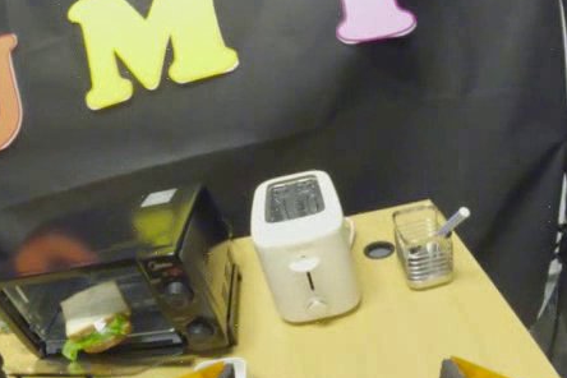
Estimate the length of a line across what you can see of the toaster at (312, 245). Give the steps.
Real span ~ 11.9 cm
Endpoints: (259, 261), (352, 234)
Span in pixels = sqrt((352 - 259)**2 + (261 - 234)**2) = 97 px
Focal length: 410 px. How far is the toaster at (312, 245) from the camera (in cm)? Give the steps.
Depth = focal length * real span / span in pixels = 410 * 11.9 / 97 = 50.3 cm
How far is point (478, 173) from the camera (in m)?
0.90
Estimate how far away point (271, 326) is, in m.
0.55
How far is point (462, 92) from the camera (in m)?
0.82
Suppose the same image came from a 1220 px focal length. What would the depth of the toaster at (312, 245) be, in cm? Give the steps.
Depth = focal length * real span / span in pixels = 1220 * 11.9 / 97 = 149.7 cm
